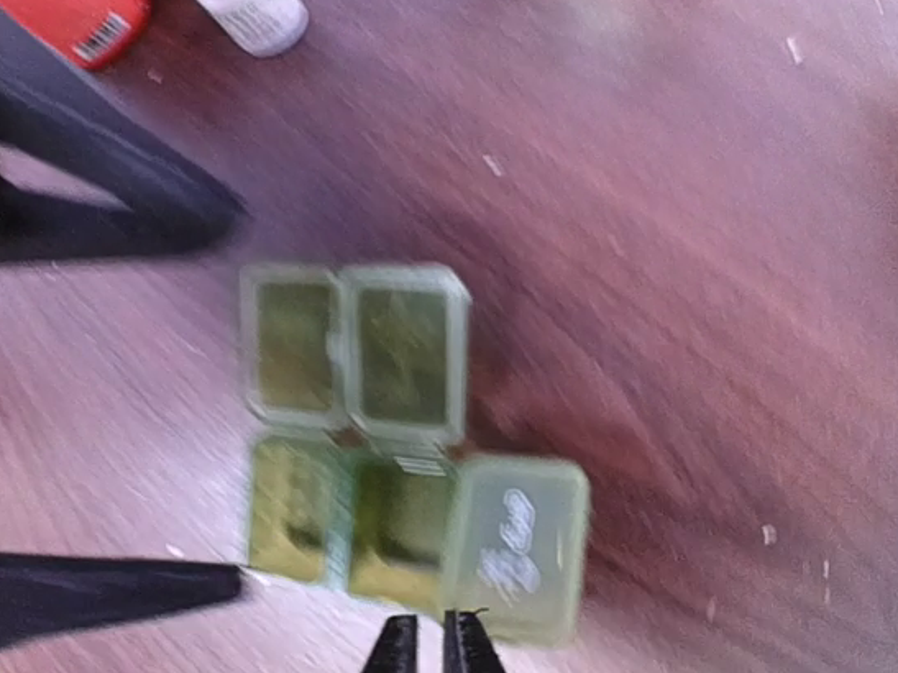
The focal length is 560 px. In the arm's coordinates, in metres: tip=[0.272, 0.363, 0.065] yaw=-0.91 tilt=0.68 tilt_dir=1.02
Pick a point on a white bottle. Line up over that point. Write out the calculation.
White bottle: pixel (248, 0)
Going straight down, the gripper lands at: (481, 581)
Gap right in the picture ≈ -0.065 m
Gap up in the picture ≈ 0.186 m
Picture right, in the arm's axes = (cos(yaw), sin(yaw)) = (cos(-0.91), sin(-0.91)) = (0.614, -0.790)
Picture up, in the arm's axes = (-sin(yaw), cos(yaw)) = (0.790, 0.614)
Move = gap right × picture right + gap up × picture up = -0.065 × (0.614, -0.790) + 0.186 × (0.790, 0.614) = (0.107, 0.166) m
Target = tip + move = (0.272, 0.363) + (0.107, 0.166) = (0.379, 0.529) m
Distance to move = √(0.107² + 0.166²) = 0.197 m
Already lined up (within 0.02 m)? 0.197 ≥ 0.02, so no
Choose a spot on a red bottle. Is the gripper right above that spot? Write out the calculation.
Red bottle: pixel (51, 0)
Going straight down, the gripper lands at: (481, 581)
Gap right in the picture ≈ -0.162 m
Gap up in the picture ≈ 0.220 m
Picture right, in the arm's axes = (cos(yaw), sin(yaw)) = (cos(-0.91), sin(-0.91)) = (0.614, -0.790)
Picture up, in the arm's axes = (-sin(yaw), cos(yaw)) = (0.790, 0.614)
Move = gap right × picture right + gap up × picture up = -0.162 × (0.614, -0.790) + 0.220 × (0.790, 0.614) = (0.074, 0.263) m
Target = tip + move = (0.272, 0.363) + (0.074, 0.263) = (0.346, 0.626) m
Distance to move = √(0.074² + 0.263²) = 0.273 m
Lined up (within 0.02 m)? 0.273 ≥ 0.02, so no
